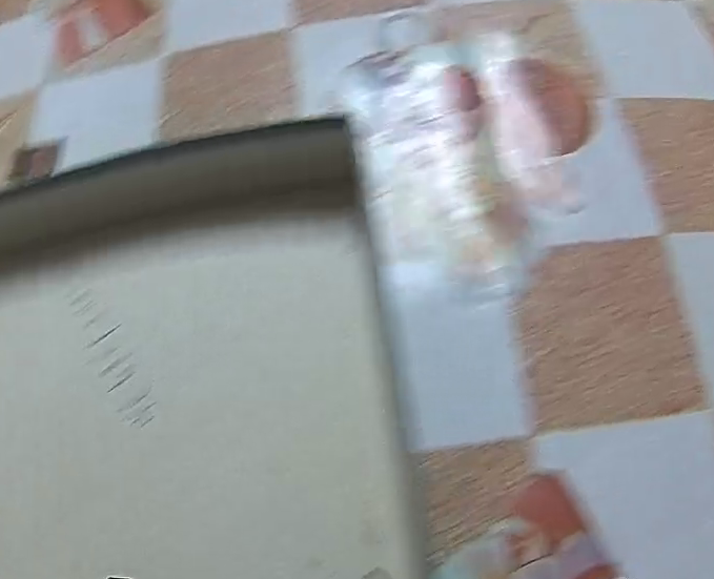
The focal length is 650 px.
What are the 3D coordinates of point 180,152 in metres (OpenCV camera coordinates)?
(-0.061, -0.049, 0.218)

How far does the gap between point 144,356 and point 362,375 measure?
0.075 m

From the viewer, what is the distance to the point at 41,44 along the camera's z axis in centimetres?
30.3

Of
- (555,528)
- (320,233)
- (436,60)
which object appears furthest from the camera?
(436,60)

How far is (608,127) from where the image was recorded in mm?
242

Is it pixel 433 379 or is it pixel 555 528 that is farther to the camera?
pixel 433 379

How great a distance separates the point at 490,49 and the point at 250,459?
0.194 m

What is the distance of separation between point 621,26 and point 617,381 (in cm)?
17.1

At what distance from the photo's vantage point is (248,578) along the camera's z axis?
18.1cm

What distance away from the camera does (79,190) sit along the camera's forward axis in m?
0.223

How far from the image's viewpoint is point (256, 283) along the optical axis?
22.3 centimetres

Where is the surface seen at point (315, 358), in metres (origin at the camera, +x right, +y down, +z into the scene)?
(-0.013, 0.022, 0.210)

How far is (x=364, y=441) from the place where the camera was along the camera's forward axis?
0.198 meters

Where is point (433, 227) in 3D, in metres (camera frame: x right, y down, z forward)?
(0.027, -0.022, 0.230)

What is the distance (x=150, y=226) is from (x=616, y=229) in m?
0.171

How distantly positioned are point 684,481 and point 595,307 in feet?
0.215

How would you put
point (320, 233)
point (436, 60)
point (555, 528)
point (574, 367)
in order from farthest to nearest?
point (436, 60), point (320, 233), point (574, 367), point (555, 528)

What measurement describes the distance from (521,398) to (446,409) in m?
0.024

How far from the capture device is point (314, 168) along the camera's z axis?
0.762 ft

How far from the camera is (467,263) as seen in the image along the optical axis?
223 mm

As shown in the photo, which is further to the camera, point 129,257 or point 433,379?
point 129,257

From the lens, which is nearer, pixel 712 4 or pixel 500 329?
pixel 500 329

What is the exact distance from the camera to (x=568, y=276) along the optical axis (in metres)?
0.217
